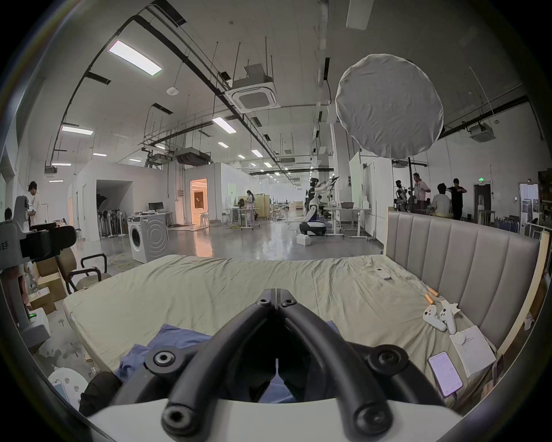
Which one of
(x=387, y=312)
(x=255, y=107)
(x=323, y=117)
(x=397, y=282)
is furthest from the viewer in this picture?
(x=323, y=117)

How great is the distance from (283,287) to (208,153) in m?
8.365

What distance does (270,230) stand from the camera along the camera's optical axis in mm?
5516

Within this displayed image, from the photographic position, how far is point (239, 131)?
6.811 metres

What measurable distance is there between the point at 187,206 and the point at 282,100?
6.455m

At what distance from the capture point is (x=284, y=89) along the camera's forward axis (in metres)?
4.710

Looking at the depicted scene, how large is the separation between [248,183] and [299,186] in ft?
8.304

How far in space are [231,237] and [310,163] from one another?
5.449 meters

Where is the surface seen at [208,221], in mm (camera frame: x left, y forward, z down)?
(3048, 6987, -2)

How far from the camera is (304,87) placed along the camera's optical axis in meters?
4.520

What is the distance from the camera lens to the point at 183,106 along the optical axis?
4.790 metres

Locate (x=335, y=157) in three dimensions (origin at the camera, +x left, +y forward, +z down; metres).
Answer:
(-2.271, 5.738, -2.442)

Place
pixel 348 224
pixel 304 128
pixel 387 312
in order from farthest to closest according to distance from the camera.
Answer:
1. pixel 304 128
2. pixel 348 224
3. pixel 387 312

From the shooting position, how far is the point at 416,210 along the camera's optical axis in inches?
122.27

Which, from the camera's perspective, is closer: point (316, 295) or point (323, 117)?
point (316, 295)

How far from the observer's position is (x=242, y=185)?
7.996 meters

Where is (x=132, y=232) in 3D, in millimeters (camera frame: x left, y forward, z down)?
(2619, 2207, 214)

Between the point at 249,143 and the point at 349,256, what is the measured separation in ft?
23.423

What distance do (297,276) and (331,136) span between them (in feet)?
23.853

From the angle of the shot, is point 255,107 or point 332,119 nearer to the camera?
point 255,107

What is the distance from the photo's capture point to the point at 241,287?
815mm

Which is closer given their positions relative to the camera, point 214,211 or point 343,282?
point 343,282

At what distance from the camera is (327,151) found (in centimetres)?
690.9
